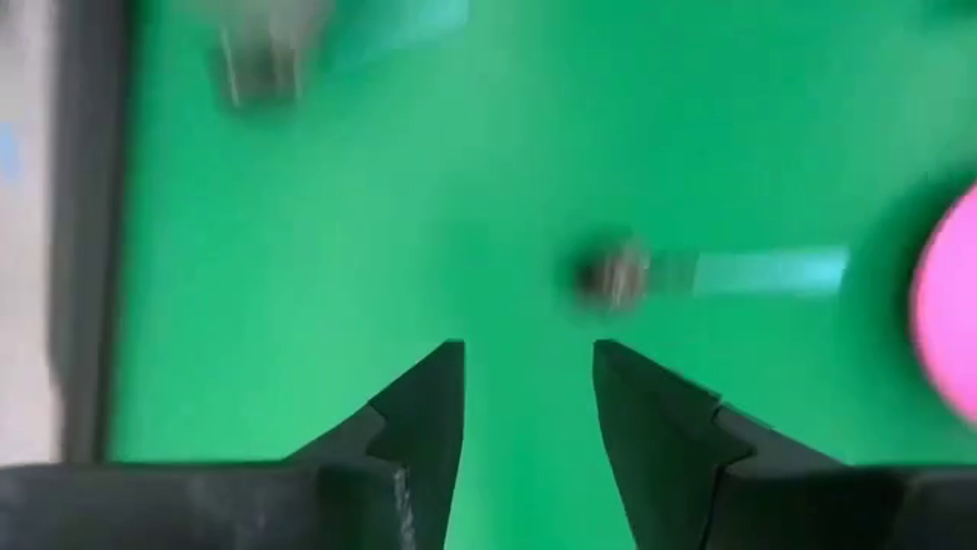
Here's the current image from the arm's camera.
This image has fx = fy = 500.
In which lateral direction, left or right, does the round pink plate at (944,284) sit relative to the gripper?
Answer: Right
What distance along the pointing axis separates the jaws from the round pink plate at (944,284)? Use inches.
Answer: 8.9 inches
